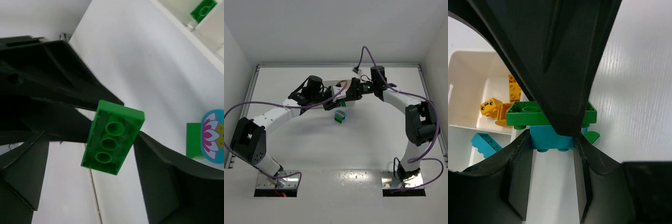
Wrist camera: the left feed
Determine whether the green lego at (113, 136) is positioned to the right of the gripper in the frame. (Y/N)
Y
